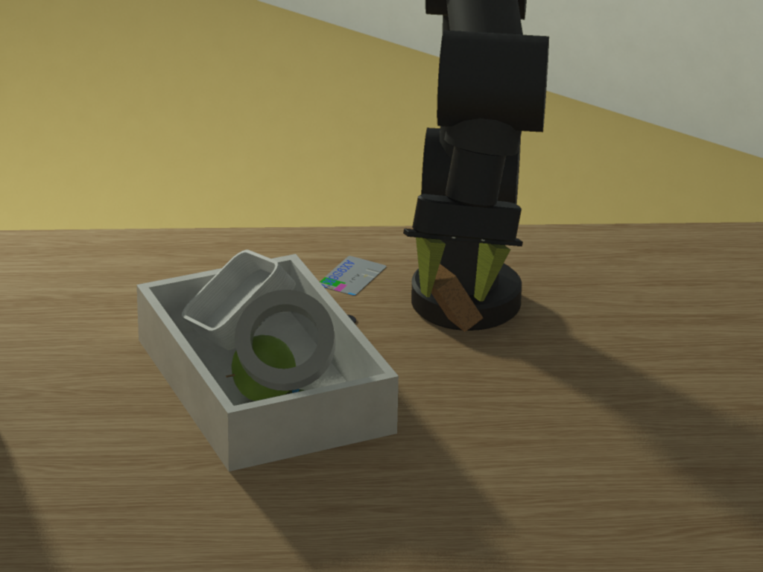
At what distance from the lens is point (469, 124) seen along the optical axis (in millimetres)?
2524

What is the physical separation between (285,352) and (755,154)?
2.704 meters

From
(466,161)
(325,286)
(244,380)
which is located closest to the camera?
(466,161)

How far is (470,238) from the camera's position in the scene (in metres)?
2.584

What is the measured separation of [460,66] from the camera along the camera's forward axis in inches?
98.44

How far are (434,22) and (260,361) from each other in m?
3.041

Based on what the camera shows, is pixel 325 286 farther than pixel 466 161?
Yes

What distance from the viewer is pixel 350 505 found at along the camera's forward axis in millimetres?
2589

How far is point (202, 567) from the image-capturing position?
2487mm

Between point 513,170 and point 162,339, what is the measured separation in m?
0.449

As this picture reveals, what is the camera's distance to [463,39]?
251.7 cm

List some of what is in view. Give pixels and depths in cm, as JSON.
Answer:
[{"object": "card", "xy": [352, 275], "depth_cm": 302.1}, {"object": "box", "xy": [454, 300], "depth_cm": 257.9}]

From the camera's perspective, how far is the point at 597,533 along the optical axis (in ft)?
8.374

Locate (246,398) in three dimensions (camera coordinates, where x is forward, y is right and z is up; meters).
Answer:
(2.764, -0.153, -0.128)

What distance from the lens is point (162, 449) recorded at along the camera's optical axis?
2676mm

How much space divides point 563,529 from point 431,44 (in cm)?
321.5

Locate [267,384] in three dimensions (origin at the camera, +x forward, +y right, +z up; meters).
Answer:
(2.690, -0.126, -0.109)

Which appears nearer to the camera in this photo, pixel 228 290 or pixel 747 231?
pixel 228 290
